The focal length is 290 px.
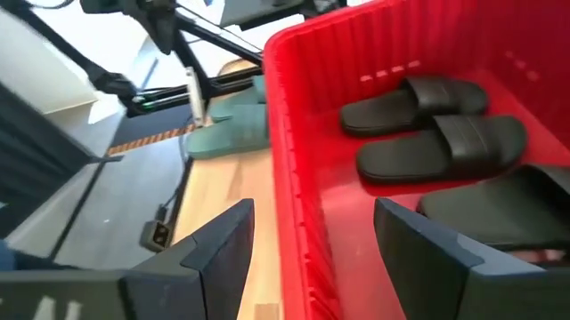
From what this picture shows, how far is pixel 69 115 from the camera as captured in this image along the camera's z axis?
2.90m

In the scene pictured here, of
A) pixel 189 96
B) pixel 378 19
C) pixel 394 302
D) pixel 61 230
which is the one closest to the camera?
pixel 394 302

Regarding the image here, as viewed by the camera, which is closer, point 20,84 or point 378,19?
point 378,19

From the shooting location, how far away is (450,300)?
6.4 cm

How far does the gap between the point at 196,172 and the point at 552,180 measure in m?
0.60

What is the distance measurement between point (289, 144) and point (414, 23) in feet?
1.19

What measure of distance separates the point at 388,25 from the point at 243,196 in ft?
1.36

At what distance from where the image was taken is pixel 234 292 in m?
0.08

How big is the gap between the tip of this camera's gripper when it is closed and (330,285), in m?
0.28

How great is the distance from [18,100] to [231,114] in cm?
208.9

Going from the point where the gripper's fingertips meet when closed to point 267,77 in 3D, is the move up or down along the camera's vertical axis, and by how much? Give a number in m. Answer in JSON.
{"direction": "up", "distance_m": 0.145}

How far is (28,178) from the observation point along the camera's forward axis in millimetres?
2002

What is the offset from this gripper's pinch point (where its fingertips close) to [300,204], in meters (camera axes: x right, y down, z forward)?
(0.001, 0.025, 0.185)

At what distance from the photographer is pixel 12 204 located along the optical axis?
195.3cm

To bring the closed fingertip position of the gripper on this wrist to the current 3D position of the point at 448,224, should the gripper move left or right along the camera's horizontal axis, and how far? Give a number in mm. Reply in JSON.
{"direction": "right", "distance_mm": 164}

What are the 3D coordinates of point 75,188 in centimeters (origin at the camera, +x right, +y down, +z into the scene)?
(-159.8, 20.6, 213.9)

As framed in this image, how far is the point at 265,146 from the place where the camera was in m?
0.62

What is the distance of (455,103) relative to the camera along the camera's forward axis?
0.50 meters

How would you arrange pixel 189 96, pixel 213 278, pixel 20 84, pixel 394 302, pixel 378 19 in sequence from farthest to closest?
1. pixel 20 84
2. pixel 189 96
3. pixel 378 19
4. pixel 394 302
5. pixel 213 278

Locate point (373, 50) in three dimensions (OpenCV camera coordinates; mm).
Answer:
(161, -211, 545)

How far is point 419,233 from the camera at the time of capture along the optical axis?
7.5cm

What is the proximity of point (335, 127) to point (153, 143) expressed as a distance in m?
1.99

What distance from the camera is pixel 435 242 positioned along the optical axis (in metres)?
0.07

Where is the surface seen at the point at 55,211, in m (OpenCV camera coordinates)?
(-1.666, 0.356, 2.040)

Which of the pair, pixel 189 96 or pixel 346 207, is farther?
pixel 189 96

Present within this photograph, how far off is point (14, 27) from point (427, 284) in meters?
3.52
